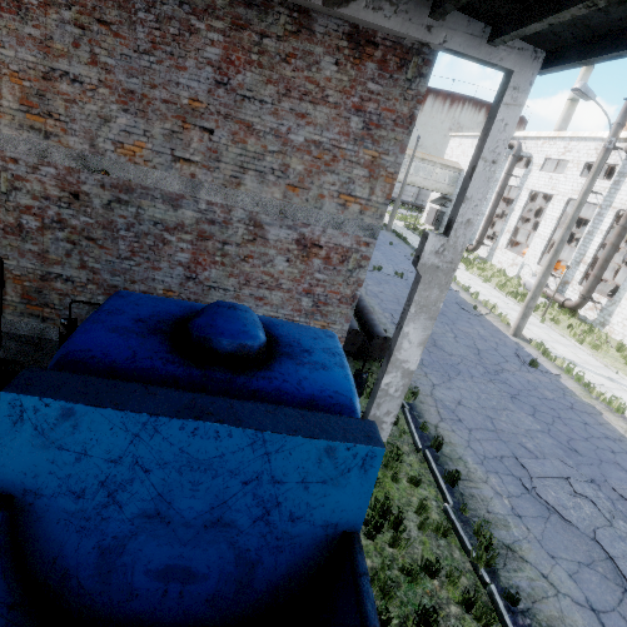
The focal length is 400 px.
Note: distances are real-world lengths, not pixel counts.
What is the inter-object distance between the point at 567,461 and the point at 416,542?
5902 millimetres

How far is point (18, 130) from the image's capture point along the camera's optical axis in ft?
21.3

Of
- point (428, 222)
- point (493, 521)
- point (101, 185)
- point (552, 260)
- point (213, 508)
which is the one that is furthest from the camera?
point (428, 222)

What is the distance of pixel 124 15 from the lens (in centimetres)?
599

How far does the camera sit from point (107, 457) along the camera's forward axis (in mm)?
2910

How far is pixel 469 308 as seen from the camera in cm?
2159

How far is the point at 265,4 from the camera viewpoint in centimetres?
613

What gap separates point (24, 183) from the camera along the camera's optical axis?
22.4 ft

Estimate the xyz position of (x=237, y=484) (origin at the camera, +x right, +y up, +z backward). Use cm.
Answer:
(-60, -132, -312)

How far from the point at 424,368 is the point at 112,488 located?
11749mm

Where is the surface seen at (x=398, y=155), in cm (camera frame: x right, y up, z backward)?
(154, 289, -728)

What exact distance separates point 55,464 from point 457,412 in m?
10.6

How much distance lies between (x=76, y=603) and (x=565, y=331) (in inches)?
979

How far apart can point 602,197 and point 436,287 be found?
2585cm

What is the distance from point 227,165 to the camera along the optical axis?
23.1ft

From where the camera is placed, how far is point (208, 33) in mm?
6200

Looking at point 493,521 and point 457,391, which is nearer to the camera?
point 493,521

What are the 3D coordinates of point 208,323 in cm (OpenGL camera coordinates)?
(-100, -9, -378)

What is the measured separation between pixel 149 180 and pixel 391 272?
62.0 ft

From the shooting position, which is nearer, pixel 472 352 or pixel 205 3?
pixel 205 3

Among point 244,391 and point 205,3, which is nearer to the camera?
point 244,391

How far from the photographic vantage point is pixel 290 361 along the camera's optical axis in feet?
13.4

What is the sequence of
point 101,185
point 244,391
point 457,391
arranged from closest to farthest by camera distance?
point 244,391 < point 101,185 < point 457,391
